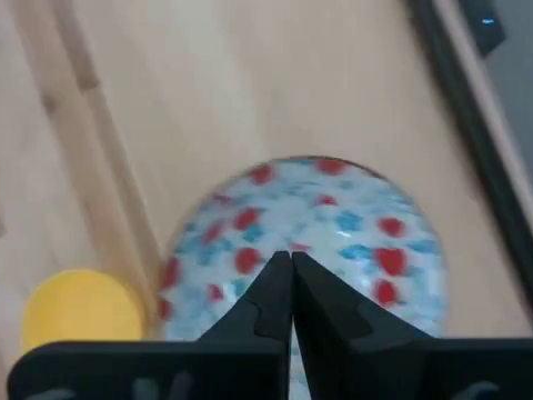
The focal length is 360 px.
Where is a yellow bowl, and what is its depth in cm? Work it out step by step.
Location: (84, 307)
Endpoints: (24, 314), (139, 301)
Apparent span = √((139 - 24)² + (314 - 301)²) = 116 px
Physical span ≈ 11.2 cm
Depth = focal length × physical span / apparent span = 360 × 11.2 / 116 = 34.8 cm
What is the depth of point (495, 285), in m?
0.36
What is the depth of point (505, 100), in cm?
116.5
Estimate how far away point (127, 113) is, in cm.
23.7
